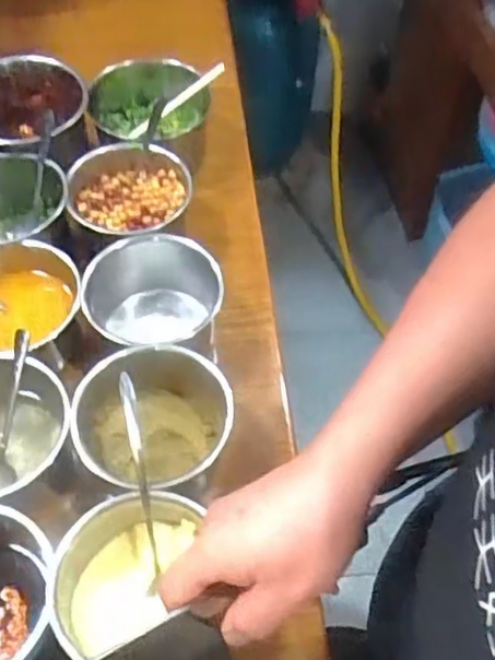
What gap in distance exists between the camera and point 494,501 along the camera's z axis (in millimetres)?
285

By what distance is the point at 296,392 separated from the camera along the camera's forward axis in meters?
1.554

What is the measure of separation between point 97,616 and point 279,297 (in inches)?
46.21

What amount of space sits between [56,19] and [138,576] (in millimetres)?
772

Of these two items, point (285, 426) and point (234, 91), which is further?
point (234, 91)

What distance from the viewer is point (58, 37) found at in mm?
996

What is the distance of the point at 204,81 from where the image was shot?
2.695 feet

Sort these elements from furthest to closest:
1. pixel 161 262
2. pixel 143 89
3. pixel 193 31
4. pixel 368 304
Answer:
1. pixel 368 304
2. pixel 193 31
3. pixel 143 89
4. pixel 161 262

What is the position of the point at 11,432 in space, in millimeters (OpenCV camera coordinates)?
(-215, 93, 648)

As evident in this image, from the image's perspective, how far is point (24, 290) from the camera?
71.0 centimetres

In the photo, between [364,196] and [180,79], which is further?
[364,196]

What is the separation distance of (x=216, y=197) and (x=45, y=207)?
0.201 metres

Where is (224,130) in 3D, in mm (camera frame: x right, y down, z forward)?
(-30, -262, 915)

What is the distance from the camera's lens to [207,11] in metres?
1.052

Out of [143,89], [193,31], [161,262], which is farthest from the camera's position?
[193,31]

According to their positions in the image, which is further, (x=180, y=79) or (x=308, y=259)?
(x=308, y=259)

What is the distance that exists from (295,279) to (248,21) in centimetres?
61.2

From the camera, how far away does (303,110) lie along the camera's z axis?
75.39 inches

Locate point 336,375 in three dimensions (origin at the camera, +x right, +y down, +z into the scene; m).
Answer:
(0.203, 0.103, 1.592)

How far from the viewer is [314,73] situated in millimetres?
1874

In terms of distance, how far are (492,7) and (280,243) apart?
2.466ft

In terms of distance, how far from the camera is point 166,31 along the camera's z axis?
1035 millimetres

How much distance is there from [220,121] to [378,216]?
1.070m
